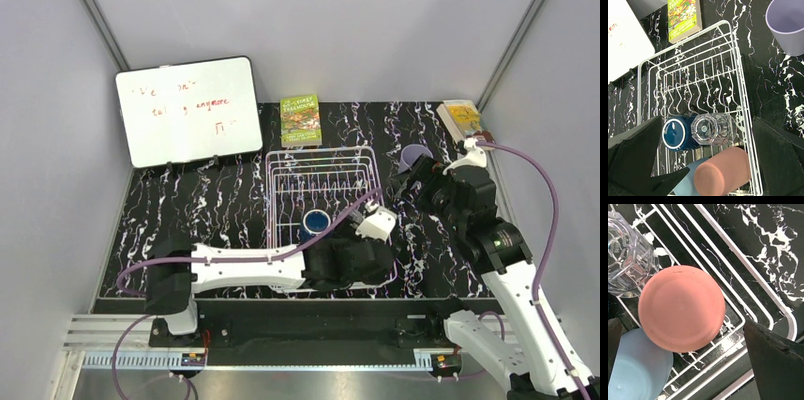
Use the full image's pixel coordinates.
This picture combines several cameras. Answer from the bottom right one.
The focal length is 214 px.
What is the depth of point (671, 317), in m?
0.145
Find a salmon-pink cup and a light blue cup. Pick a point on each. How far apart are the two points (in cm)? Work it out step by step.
Salmon-pink cup: at (681, 307), depth ≈ 14.5 cm
Light blue cup: at (636, 376), depth ≈ 16.6 cm
Difference in the image plane ≈ 6.5 cm
Depth difference = 16.6 - 14.5 = 2.1 cm
Distance = √(difference in the image plane² + depth difference²) = √(6.5² + 2.1²) = 6.8 cm
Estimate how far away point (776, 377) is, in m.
0.099
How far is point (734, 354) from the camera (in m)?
0.287
